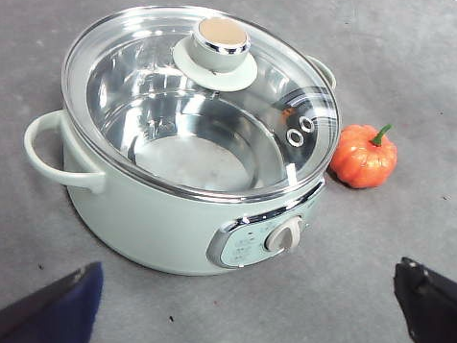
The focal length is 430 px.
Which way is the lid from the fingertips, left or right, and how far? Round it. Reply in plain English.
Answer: Should be 0.06 m left.
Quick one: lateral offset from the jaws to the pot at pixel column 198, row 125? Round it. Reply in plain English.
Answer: Just about 0.06 m left.
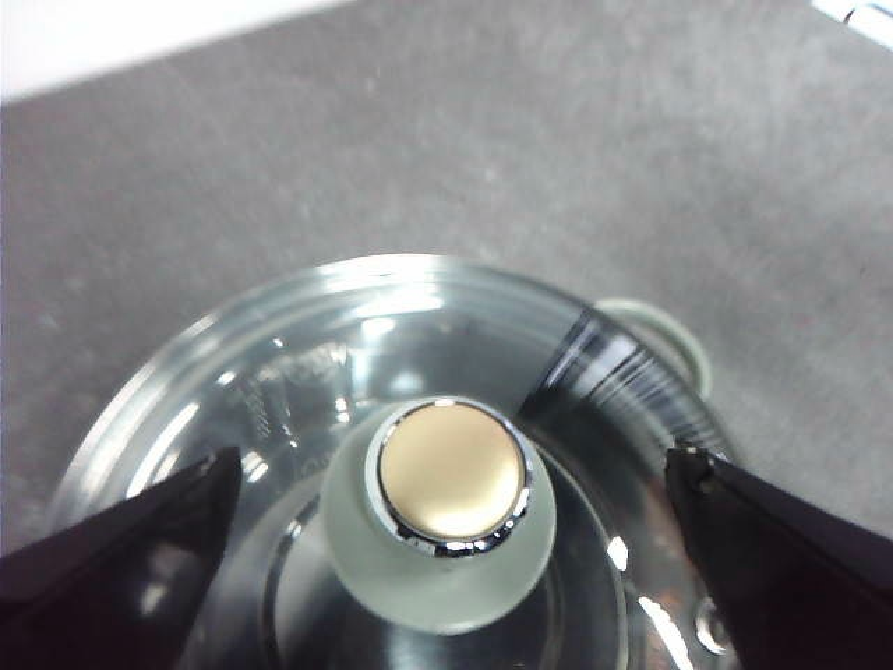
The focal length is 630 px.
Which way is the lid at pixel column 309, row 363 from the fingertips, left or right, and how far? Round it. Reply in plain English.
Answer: Should be 0.06 m left.
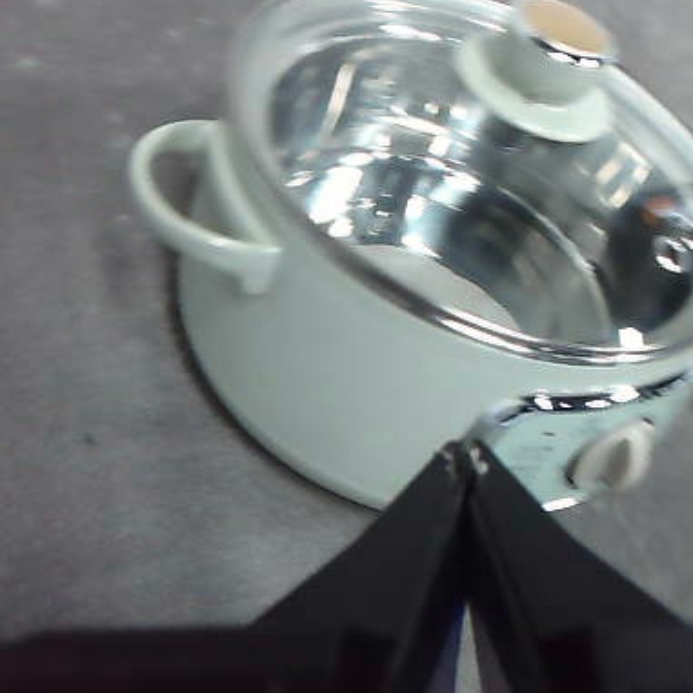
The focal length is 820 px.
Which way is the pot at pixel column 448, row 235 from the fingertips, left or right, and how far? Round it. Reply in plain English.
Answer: Should be 0.01 m left.
